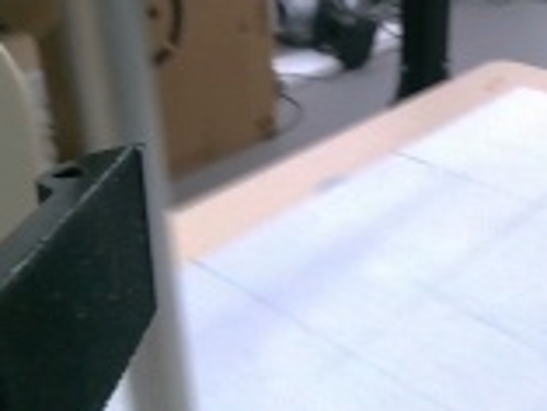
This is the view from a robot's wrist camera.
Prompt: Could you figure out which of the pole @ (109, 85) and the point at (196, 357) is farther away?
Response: the point at (196, 357)

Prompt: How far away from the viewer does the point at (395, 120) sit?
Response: 69.5cm

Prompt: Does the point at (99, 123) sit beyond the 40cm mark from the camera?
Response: no

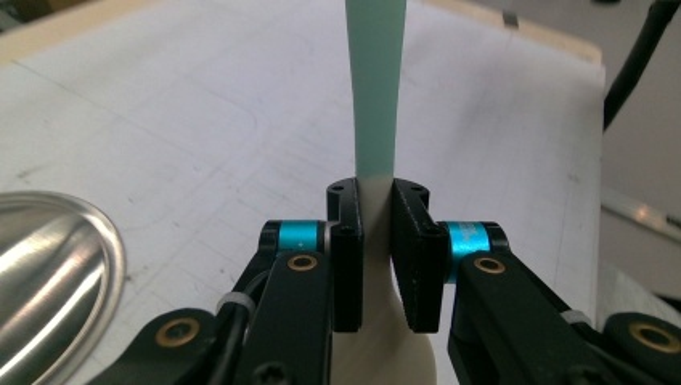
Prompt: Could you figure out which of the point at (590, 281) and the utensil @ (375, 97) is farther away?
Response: the point at (590, 281)

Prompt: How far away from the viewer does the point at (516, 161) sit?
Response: 30.6cm

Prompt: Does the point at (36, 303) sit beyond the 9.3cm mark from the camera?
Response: yes

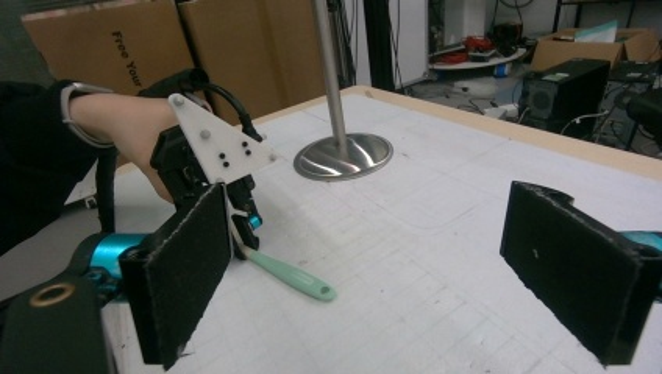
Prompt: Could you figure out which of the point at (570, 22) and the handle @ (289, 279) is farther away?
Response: the point at (570, 22)

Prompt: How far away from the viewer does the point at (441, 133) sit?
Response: 51.2cm

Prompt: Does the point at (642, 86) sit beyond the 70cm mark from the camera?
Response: yes

